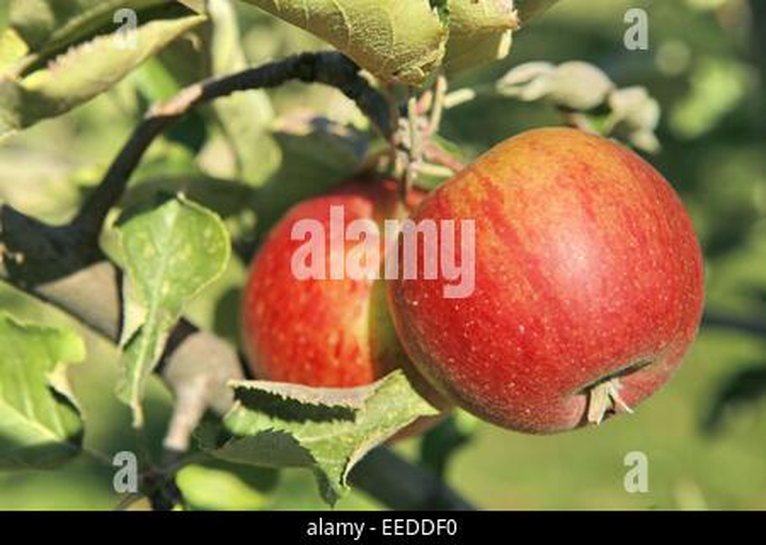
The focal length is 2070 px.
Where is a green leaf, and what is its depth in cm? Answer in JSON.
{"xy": [314, 426], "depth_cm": 50.0}
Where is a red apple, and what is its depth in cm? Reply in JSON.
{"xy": [555, 285], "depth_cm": 47.2}
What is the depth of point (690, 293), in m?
0.49
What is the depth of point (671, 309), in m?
0.48
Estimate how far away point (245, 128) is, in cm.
61.6
